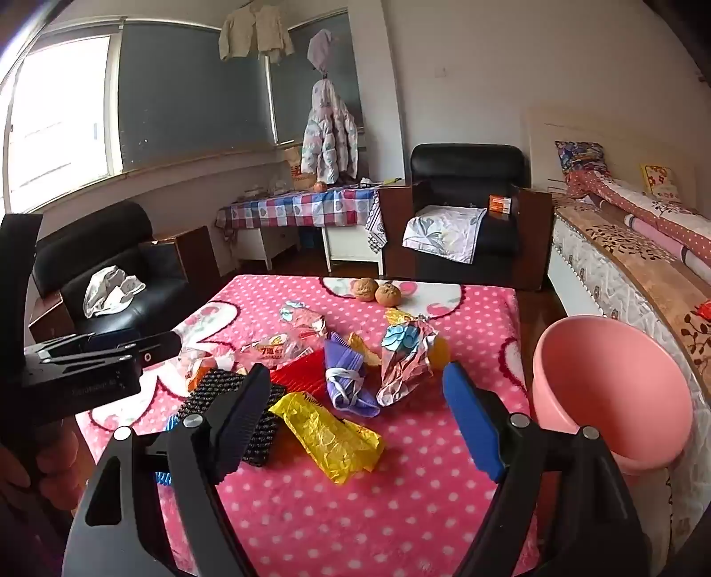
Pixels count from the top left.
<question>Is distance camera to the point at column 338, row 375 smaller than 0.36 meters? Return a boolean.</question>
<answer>true</answer>
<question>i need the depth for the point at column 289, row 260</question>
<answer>2.11 meters</answer>
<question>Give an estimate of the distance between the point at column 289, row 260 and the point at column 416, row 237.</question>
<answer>1.12 meters</answer>
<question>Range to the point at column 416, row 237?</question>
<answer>1.37 meters</answer>
